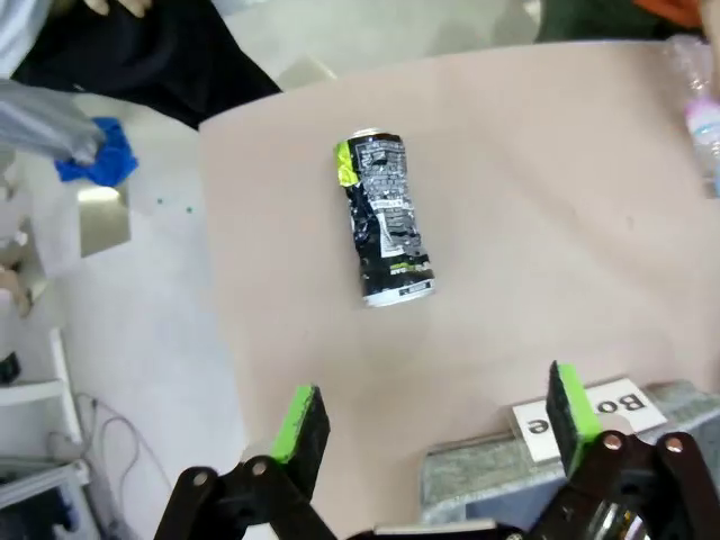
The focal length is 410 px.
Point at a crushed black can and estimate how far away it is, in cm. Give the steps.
Location: (396, 270)
Endpoints: (363, 130), (402, 300)
Size in the image = √((402 − 363)² + (300 − 130)²) = 174 px
Actual size ≈ 12.8 cm
Distance from the camera = focal length × actual size ÷ size in the image = 410 × 12.8 ÷ 174 = 30.2 cm
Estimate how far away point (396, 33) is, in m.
1.133
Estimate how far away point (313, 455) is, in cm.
11.8
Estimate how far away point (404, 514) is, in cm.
31.9
